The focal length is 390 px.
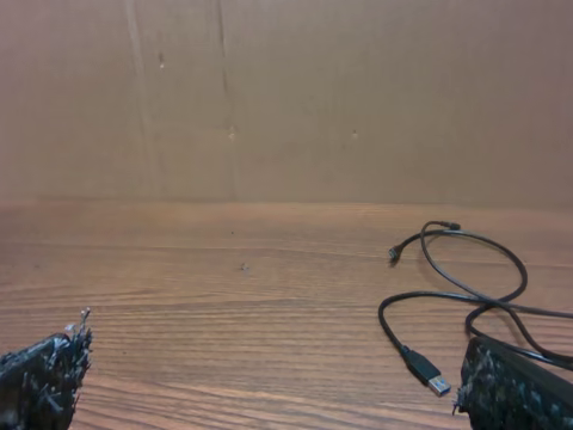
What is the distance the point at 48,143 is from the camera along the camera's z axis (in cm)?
65.6

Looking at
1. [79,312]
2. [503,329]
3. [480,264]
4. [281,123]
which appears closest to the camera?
[503,329]

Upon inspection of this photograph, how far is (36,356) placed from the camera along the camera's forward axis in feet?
0.248

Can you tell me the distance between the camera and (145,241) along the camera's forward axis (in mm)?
537

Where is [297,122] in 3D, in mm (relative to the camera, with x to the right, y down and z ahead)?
(17, -141, 590)

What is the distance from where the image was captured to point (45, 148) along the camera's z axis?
0.661 m

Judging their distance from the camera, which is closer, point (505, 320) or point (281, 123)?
point (505, 320)

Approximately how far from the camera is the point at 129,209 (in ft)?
2.099

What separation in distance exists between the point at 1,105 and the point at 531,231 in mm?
846

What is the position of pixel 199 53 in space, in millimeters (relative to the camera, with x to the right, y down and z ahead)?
(-128, -239, 565)

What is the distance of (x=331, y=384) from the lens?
1.019 ft

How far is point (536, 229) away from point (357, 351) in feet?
1.133

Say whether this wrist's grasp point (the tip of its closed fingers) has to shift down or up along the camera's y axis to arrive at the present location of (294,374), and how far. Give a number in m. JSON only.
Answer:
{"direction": "down", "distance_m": 0.097}

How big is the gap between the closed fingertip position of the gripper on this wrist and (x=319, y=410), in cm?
22.6

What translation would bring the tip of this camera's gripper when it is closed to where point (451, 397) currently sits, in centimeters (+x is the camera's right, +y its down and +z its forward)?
(12.8, 10.4, 20.1)

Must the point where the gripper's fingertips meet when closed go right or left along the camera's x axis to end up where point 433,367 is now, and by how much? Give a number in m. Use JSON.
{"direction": "right", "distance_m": 0.123}

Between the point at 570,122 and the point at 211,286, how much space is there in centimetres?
53.1

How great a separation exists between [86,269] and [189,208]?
0.199m

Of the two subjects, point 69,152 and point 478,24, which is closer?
point 478,24

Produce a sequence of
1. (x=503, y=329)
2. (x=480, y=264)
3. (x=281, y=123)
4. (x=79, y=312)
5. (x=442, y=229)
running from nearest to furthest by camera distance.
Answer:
(x=503, y=329) → (x=79, y=312) → (x=480, y=264) → (x=442, y=229) → (x=281, y=123)

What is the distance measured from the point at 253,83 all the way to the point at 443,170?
1.031ft

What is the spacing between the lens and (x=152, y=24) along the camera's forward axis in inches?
21.87

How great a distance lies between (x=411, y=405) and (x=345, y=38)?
45.7 cm

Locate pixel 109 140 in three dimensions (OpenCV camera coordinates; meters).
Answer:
(-0.298, -0.125, 0.639)

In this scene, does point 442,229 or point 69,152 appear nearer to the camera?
point 442,229

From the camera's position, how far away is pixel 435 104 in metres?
0.555

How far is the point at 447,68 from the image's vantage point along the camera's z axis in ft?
1.754
